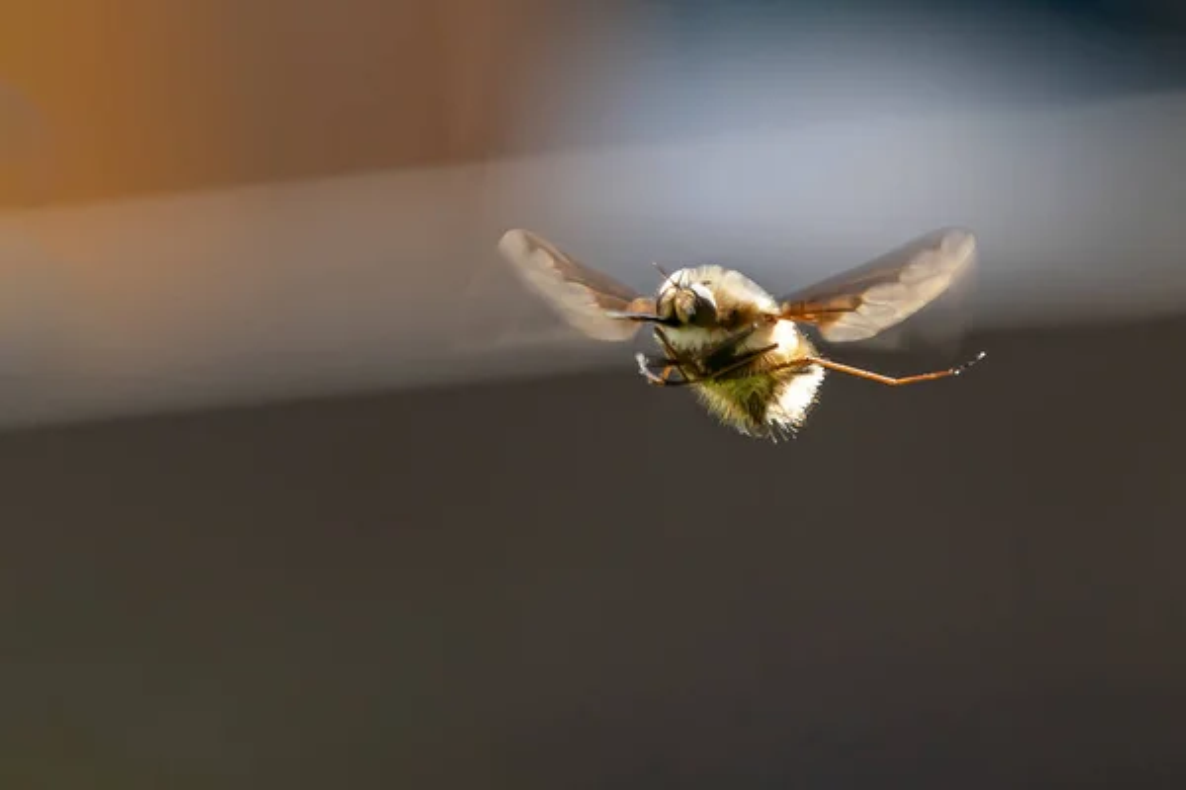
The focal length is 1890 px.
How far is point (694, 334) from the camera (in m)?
0.09
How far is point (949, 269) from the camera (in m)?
0.08
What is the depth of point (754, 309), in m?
0.09
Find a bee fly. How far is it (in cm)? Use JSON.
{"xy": [748, 320], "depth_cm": 9.2}
